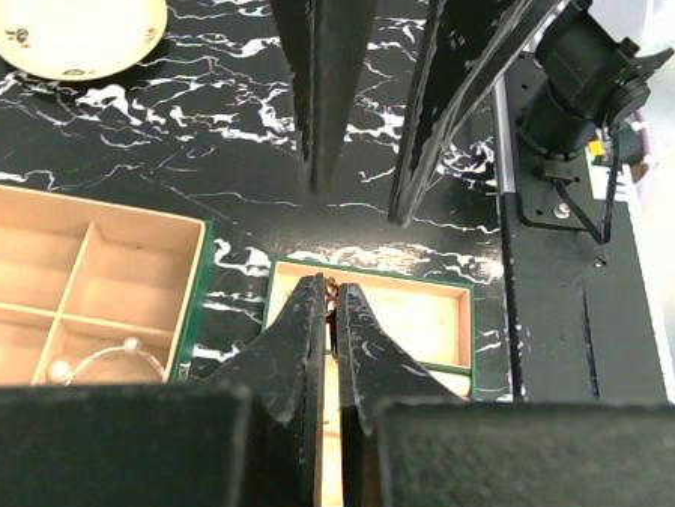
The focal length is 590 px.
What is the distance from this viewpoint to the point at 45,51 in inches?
19.75

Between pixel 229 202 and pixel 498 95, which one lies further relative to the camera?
pixel 498 95

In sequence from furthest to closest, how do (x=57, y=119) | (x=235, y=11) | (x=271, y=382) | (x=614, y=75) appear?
(x=235, y=11), (x=57, y=119), (x=614, y=75), (x=271, y=382)

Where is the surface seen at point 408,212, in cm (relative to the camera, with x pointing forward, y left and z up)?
(15.3, -1.8, 1.1)

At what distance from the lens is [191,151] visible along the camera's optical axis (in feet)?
1.596

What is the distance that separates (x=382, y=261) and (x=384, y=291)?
0.029 m

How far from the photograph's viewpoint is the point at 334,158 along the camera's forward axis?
0.159 m

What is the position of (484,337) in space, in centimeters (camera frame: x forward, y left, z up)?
(45.7, -11.4, -6.5)

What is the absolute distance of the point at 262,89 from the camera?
52.4 centimetres

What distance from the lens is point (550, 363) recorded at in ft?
1.489

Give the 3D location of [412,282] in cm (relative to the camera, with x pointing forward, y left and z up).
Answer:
(44.4, -5.7, -2.1)

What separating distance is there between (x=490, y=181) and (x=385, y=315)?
0.431m

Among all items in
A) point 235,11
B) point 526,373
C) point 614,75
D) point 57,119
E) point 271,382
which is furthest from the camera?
point 235,11

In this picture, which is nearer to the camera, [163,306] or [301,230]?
[163,306]

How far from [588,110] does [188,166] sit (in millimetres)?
321

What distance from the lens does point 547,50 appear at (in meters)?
0.444

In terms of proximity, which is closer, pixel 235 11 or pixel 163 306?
pixel 163 306

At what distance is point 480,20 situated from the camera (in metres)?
0.108

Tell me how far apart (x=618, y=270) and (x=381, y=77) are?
10.80 inches

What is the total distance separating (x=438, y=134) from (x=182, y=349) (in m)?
0.280

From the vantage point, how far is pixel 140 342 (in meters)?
0.392

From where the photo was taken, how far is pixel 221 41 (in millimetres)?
541

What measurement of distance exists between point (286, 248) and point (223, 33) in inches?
9.07
